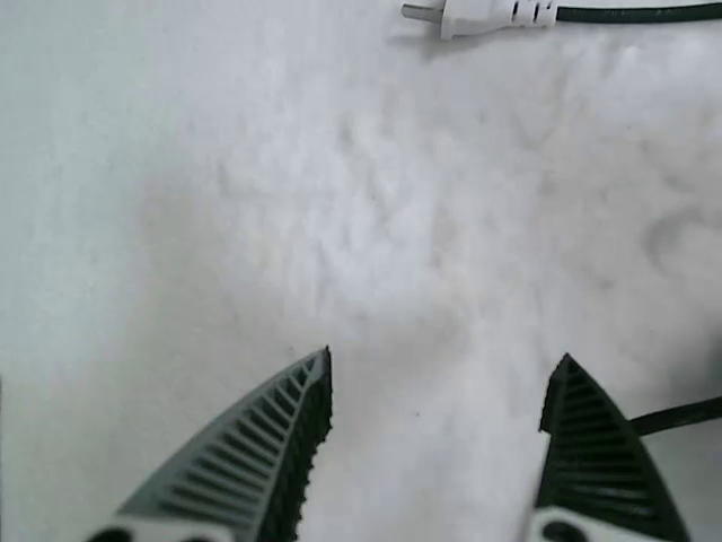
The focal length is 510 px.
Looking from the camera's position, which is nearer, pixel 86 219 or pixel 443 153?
pixel 443 153

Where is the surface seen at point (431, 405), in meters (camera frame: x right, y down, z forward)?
(0.022, 0.043, 0.162)

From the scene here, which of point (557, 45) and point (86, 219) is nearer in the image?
point (557, 45)

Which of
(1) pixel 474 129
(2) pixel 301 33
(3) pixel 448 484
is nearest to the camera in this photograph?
(3) pixel 448 484

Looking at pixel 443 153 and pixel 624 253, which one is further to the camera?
pixel 443 153

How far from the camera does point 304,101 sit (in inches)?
7.69

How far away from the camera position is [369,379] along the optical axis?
0.17 meters

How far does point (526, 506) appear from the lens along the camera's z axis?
0.493 ft

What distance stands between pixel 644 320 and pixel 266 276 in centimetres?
12.4

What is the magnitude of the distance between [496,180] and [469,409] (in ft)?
0.25

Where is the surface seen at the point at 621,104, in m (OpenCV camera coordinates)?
(0.084, -0.054, 0.166)

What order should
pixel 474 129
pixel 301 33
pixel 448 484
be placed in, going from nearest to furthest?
pixel 448 484 → pixel 474 129 → pixel 301 33

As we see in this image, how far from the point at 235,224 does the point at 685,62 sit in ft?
0.53

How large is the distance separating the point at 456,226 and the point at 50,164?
17.6cm

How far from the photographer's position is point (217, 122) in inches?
8.00

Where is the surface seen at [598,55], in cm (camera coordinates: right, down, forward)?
(7.9, -7.2, 17.1)

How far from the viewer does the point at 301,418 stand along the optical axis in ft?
0.33

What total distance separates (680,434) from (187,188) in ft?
0.61

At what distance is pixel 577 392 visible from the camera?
4.25 inches

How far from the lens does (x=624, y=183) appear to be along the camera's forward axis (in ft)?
0.53

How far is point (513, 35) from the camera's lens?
180 mm

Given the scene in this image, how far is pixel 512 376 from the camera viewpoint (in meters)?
0.16

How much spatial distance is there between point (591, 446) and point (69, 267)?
0.656 feet
